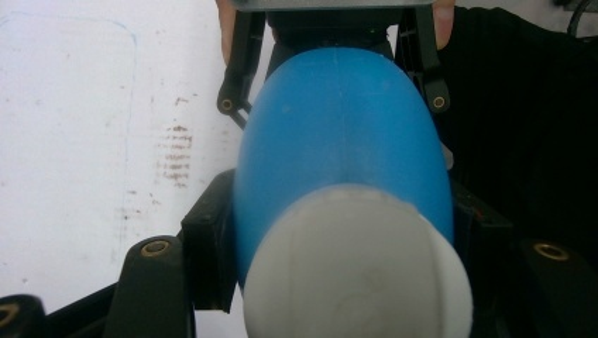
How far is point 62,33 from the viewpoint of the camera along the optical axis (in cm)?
35.9

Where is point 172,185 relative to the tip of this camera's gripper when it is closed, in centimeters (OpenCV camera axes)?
(-16.0, 1.1, 25.0)

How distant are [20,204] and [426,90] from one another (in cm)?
46.4

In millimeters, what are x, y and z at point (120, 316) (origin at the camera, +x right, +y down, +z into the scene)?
(-31, 25, 53)

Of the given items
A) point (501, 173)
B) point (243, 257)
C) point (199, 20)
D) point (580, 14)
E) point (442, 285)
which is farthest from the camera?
point (580, 14)

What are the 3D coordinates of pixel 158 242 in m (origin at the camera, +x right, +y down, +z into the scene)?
(-0.035, 0.018, 0.075)

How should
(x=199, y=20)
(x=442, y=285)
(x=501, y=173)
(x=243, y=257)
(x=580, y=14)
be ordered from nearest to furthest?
(x=442, y=285) → (x=243, y=257) → (x=199, y=20) → (x=501, y=173) → (x=580, y=14)

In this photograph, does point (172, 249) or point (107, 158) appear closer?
point (172, 249)

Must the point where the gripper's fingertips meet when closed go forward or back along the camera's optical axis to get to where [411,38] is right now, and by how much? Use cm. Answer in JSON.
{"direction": "forward", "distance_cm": 4.4}

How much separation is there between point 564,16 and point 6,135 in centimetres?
154.0

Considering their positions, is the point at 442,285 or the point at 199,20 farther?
the point at 199,20

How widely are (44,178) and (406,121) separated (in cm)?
44.4

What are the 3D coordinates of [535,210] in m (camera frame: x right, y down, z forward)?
(0.298, 0.052, 0.384)

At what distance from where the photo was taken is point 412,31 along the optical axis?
15.5cm

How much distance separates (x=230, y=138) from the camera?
14.18 inches

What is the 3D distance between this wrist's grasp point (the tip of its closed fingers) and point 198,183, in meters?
0.281

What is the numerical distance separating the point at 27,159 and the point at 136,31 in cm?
20.3

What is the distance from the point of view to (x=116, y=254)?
367 mm

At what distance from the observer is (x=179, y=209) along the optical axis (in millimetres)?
364

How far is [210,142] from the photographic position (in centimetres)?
36.1

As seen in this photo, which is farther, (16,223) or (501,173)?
(501,173)

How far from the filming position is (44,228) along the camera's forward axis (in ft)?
1.211

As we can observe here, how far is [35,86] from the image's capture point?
36.2 centimetres

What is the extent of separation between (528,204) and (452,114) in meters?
0.167

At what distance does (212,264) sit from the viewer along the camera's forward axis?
74mm

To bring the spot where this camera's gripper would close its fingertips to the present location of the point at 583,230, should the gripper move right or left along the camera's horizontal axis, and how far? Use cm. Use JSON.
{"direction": "right", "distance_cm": 31.2}

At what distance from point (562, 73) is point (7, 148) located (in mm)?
709
